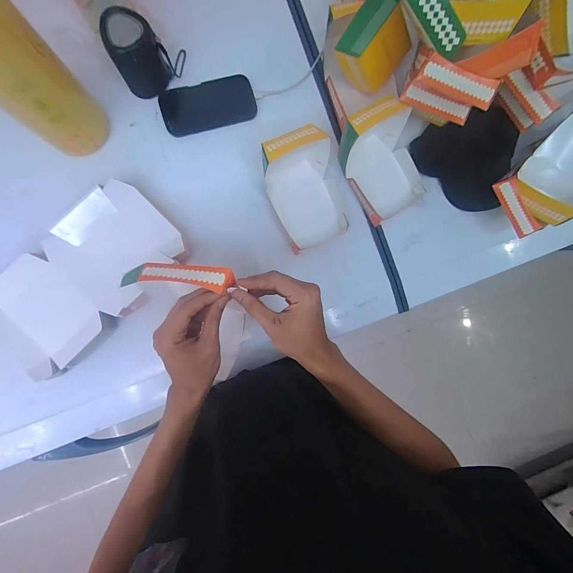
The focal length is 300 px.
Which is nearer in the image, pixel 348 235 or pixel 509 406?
pixel 348 235

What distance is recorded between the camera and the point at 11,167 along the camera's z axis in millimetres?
522

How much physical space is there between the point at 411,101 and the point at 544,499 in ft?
6.212

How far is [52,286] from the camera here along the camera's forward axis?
1.564ft

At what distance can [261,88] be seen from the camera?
56.1 cm

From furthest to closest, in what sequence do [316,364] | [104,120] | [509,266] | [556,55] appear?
[509,266]
[104,120]
[556,55]
[316,364]

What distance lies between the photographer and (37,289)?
0.473 m

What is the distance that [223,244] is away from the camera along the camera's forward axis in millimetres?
556

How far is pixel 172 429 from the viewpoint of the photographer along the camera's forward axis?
13.80 inches

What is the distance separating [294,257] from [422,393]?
1.725 metres

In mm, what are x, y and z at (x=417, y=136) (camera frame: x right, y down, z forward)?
(258, -295, 583)

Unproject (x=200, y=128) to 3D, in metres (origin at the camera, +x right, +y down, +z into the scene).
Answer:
(-0.159, -0.294, 0.550)

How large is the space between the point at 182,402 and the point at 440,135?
2.090ft

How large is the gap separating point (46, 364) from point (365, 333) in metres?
1.898

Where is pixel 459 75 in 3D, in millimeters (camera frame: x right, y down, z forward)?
(237, -289, 405)

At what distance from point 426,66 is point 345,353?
1.874 meters

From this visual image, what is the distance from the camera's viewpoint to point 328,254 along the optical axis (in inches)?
22.43

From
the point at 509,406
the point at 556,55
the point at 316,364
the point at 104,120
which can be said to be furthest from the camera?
the point at 509,406

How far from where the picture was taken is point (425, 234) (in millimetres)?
589

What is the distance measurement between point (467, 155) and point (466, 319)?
1.536 metres

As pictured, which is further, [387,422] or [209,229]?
[209,229]

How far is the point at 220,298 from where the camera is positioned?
0.348m

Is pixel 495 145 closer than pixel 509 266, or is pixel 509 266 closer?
pixel 495 145
